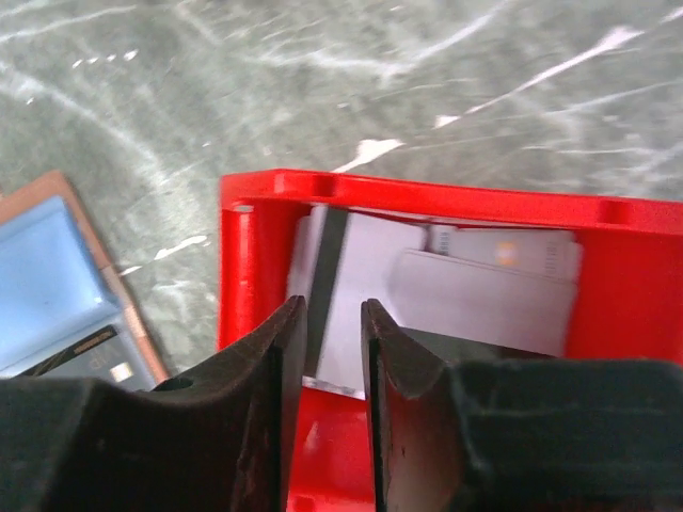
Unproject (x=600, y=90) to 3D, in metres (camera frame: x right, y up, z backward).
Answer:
(0.117, 0.076, -0.193)

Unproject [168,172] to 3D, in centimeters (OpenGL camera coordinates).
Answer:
(-9.6, 4.3, -22.1)

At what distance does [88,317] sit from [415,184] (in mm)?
194

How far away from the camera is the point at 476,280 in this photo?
0.207 meters

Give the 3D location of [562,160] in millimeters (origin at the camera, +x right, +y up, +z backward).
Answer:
(102, 44, -198)

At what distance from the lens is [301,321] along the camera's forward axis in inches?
4.87

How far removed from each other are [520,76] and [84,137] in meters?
0.226

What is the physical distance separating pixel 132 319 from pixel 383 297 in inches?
5.51

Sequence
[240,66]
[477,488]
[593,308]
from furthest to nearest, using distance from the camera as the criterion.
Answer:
[240,66] → [593,308] → [477,488]

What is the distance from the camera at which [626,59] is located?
0.190 meters

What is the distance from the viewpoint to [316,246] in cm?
20.6

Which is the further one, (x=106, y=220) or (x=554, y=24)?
(x=106, y=220)

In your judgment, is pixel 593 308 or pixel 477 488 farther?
pixel 593 308

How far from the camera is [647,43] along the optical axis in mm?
188

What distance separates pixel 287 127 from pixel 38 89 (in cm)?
13.9

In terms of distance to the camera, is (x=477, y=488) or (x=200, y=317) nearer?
(x=477, y=488)

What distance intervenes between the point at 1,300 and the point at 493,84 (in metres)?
0.282

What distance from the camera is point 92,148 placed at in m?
0.225

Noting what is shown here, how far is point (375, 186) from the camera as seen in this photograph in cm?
13.2

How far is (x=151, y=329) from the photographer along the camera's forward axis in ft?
0.766

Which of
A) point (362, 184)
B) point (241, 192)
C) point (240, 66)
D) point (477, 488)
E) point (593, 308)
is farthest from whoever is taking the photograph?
point (240, 66)

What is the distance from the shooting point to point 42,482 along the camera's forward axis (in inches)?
1.09

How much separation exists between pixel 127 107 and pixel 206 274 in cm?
9.8
